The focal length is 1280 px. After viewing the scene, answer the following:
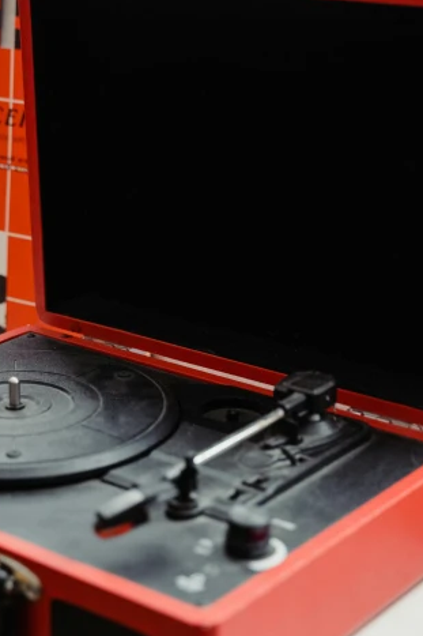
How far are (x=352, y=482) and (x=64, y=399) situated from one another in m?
0.28

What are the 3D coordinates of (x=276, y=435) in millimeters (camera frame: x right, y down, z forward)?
(55, 99, 1087)

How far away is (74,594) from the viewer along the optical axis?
882mm

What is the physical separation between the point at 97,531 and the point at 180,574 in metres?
0.08

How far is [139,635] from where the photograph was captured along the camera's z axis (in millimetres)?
856

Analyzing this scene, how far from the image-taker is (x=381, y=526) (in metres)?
0.98

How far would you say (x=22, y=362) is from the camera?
1.23 metres

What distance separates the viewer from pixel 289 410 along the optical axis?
3.38 feet

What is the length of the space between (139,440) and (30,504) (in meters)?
0.12

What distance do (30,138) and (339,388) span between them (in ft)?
1.35

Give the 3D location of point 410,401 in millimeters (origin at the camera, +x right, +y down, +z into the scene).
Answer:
(170, 71, 1099)

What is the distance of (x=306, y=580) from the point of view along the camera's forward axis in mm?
904

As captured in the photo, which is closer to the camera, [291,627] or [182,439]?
[291,627]

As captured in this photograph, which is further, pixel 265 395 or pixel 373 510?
pixel 265 395

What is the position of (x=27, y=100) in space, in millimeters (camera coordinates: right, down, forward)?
(-184, -219, 1273)

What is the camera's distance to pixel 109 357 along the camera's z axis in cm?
125

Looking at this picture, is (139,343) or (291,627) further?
(139,343)

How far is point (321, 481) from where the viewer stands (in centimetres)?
102

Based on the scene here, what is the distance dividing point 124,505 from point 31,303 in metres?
0.68

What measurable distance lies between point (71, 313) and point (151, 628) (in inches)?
20.9

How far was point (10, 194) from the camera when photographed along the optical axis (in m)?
1.55
